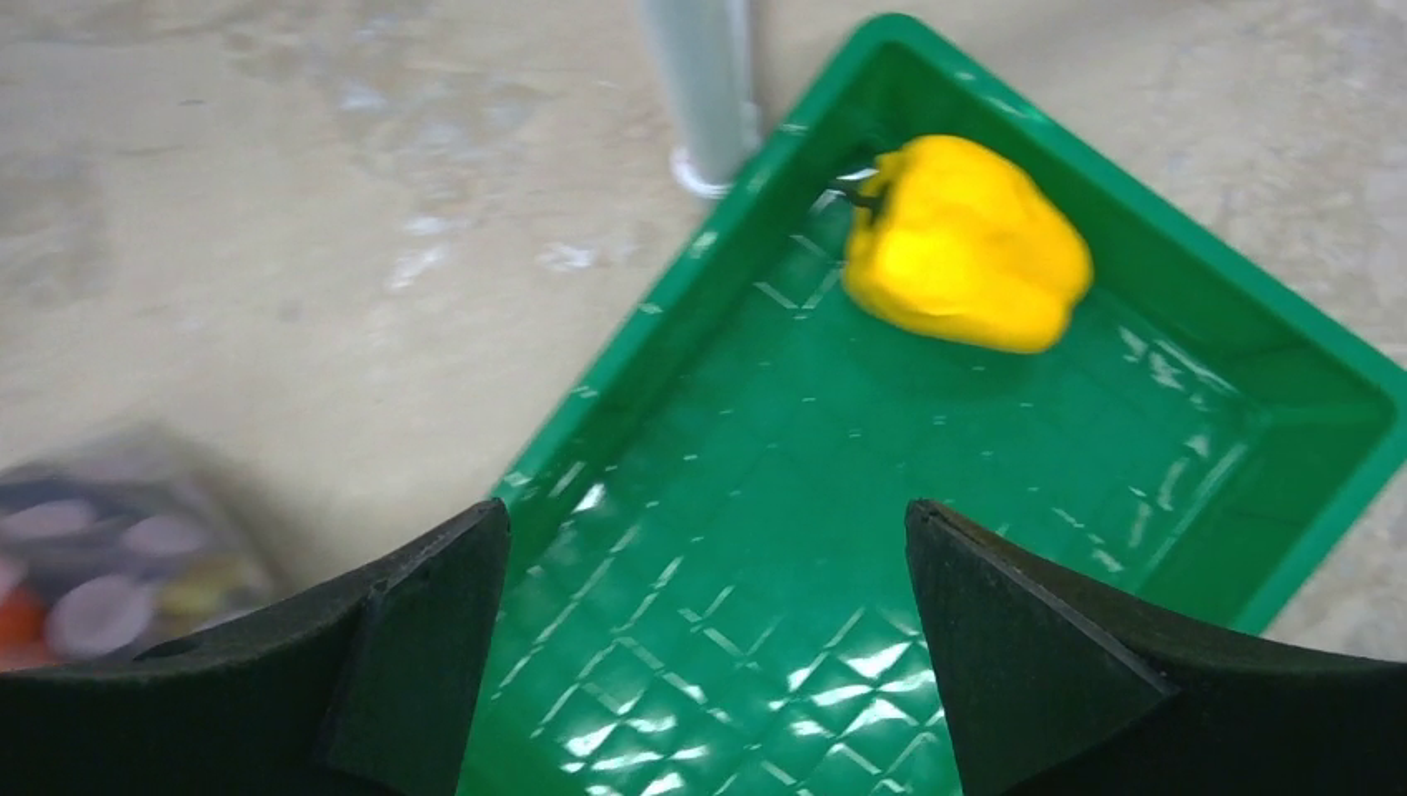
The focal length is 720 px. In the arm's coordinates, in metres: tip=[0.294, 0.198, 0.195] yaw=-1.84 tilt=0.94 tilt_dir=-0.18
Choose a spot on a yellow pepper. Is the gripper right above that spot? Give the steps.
Yellow pepper: pixel (968, 242)
Going straight down, the gripper lands at: (760, 515)
Error right in the image ≈ 0.079 m
Error up in the image ≈ 0.097 m
Image right, in the arm's axes = (cos(yaw), sin(yaw)) = (cos(-1.84), sin(-1.84)) = (-0.266, -0.964)
Image up, in the arm's axes = (-sin(yaw), cos(yaw)) = (0.964, -0.266)
Move = error right × image right + error up × image up = 0.079 × (-0.266, -0.964) + 0.097 × (0.964, -0.266) = (0.072, -0.102) m
Target = tip + move = (0.294, 0.198) + (0.072, -0.102) = (0.366, 0.096) m
Length of the move = √(0.072² + (-0.102)²) = 0.125 m
Lined up (within 0.02 m)? 0.125 ≥ 0.02, so no
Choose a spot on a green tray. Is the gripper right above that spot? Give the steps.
Green tray: pixel (1145, 448)
Going straight down, the gripper lands at: (760, 515)
Error right in the image ≈ 0.168 m
Error up in the image ≈ 0.028 m
Image right, in the arm's axes = (cos(yaw), sin(yaw)) = (cos(-1.84), sin(-1.84)) = (-0.266, -0.964)
Image up, in the arm's axes = (-sin(yaw), cos(yaw)) = (0.964, -0.266)
Move = error right × image right + error up × image up = 0.168 × (-0.266, -0.964) + 0.028 × (0.964, -0.266) = (-0.018, -0.169) m
Target = tip + move = (0.294, 0.198) + (-0.018, -0.169) = (0.276, 0.029) m
Length of the move = √((-0.018)² + (-0.169)²) = 0.170 m
Lined up (within 0.02 m)? 0.170 ≥ 0.02, so no
